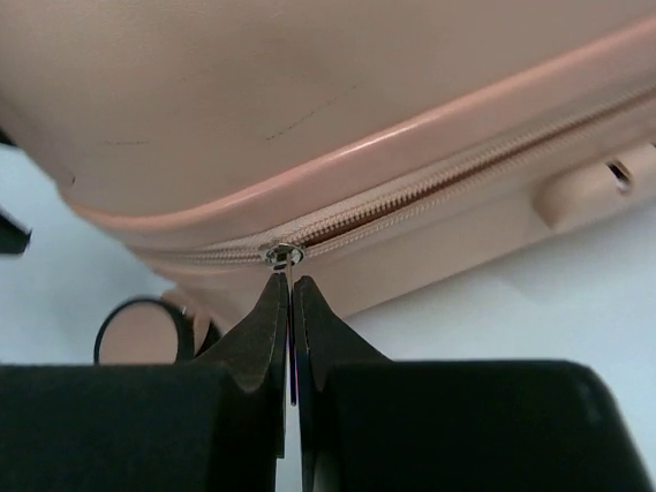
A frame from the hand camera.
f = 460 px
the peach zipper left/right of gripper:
Right
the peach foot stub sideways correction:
11.1 cm to the right
